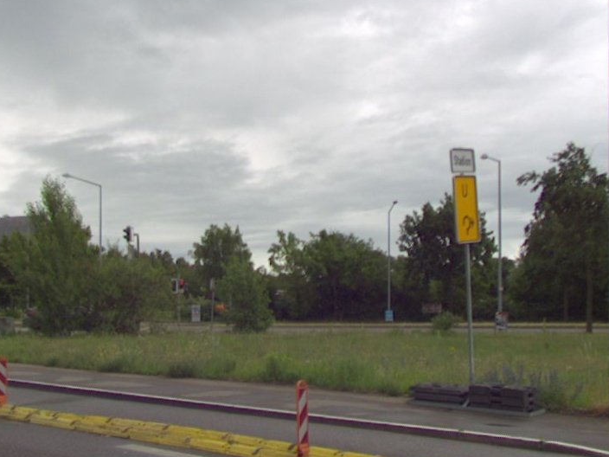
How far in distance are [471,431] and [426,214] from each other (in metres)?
65.1

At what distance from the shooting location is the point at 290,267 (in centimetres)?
7912

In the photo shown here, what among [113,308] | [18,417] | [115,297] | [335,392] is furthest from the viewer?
[113,308]

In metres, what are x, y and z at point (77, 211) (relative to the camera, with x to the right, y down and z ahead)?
(-8.97, -0.67, 33.43)

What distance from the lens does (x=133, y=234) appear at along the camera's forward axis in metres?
51.5

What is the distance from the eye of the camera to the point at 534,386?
39.8ft

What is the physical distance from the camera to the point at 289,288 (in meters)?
78.2

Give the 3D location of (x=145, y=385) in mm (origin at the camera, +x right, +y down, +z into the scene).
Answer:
(-2861, 2752, 15216)

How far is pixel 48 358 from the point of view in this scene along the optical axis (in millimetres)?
19584

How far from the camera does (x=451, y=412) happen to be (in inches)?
459

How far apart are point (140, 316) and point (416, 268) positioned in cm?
4366

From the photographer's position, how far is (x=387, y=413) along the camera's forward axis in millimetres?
11486

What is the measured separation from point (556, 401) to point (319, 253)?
200 feet

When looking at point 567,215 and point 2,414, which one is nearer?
point 2,414

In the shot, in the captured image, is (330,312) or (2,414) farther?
(330,312)

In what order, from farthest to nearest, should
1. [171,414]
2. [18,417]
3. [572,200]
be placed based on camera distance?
[572,200] > [171,414] > [18,417]

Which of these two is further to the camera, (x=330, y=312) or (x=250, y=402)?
(x=330, y=312)

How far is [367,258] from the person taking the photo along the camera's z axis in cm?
7420

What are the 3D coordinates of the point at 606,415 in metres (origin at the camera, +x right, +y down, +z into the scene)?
(3.83, 2.33, 11.27)

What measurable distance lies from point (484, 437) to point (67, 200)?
87.6 ft

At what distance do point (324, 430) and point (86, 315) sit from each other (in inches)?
917

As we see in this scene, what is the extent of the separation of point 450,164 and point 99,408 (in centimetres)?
622

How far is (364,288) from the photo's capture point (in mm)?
79920
